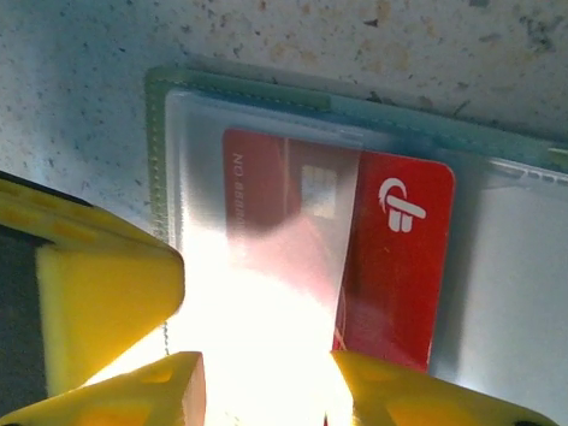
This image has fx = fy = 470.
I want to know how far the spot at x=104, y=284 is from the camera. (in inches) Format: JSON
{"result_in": 4.0}
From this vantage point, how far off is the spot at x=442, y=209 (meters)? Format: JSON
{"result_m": 0.087}
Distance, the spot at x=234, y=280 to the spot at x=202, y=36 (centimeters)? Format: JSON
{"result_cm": 6.5}
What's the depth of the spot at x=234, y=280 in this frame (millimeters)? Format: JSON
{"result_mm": 126}
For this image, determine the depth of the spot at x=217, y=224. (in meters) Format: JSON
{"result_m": 0.123}
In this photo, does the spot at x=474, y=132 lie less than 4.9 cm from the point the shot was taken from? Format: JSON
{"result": false}
